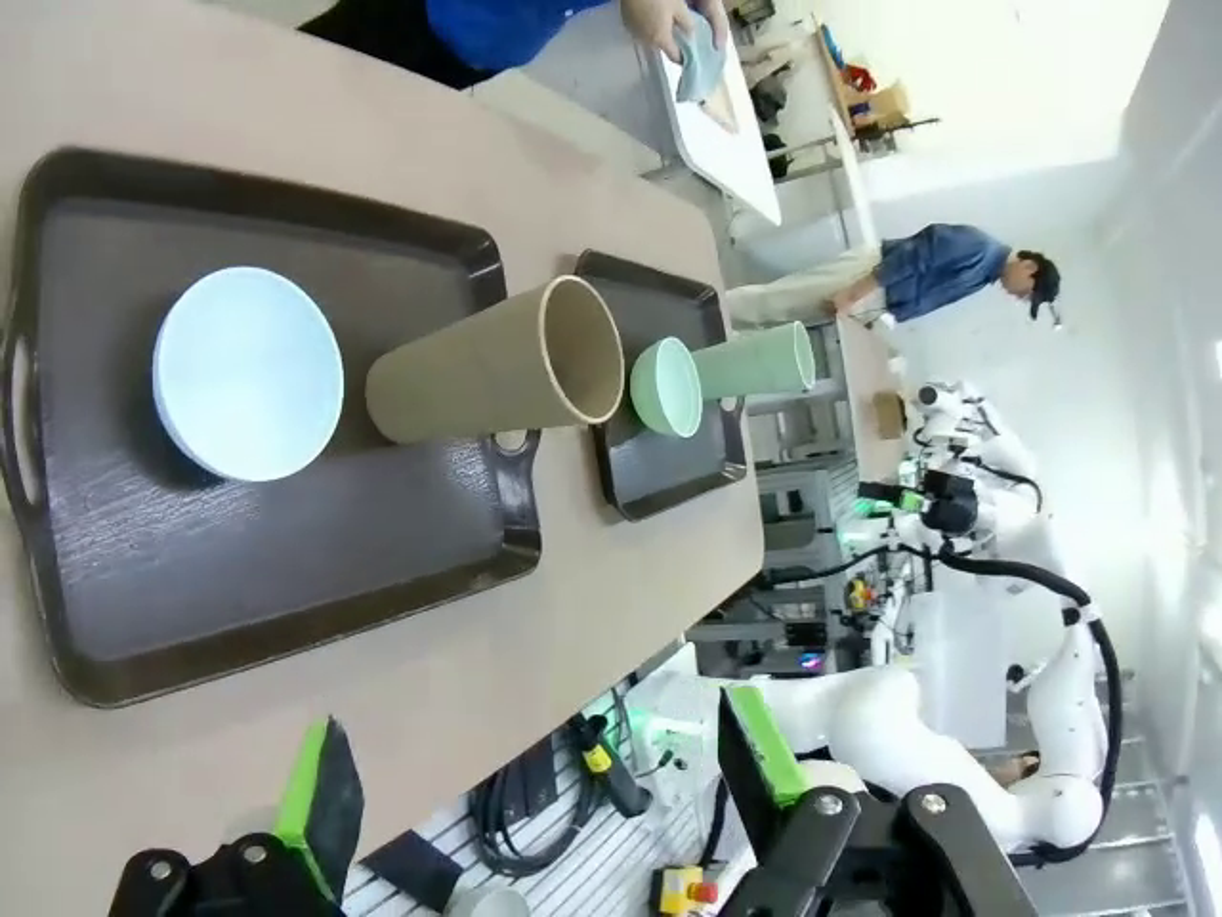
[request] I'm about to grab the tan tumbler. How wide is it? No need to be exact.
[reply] 0.07 metres.
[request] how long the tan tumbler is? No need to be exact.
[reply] 0.17 metres.
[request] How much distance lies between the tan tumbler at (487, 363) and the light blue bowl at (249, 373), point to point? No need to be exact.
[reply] 0.14 metres.
